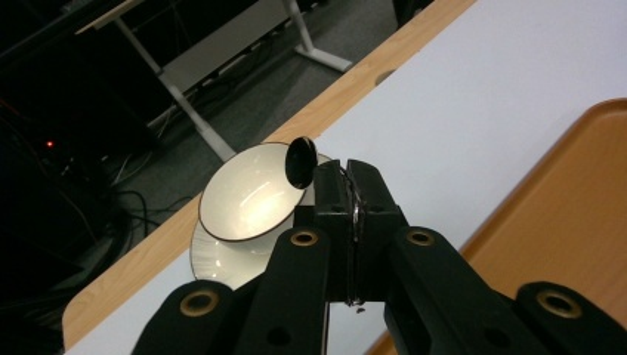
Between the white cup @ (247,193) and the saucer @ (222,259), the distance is 7.4 centimetres.
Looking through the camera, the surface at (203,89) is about 207.1 centimetres away.
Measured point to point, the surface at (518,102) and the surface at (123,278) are 51.9 centimetres apart.
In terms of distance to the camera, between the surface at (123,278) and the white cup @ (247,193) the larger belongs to the surface at (123,278).
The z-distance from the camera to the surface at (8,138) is 103.7 centimetres.
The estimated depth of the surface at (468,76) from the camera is 40.0 centimetres.
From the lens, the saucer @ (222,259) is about 33.3 centimetres away.
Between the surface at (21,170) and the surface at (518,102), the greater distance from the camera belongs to the surface at (21,170).
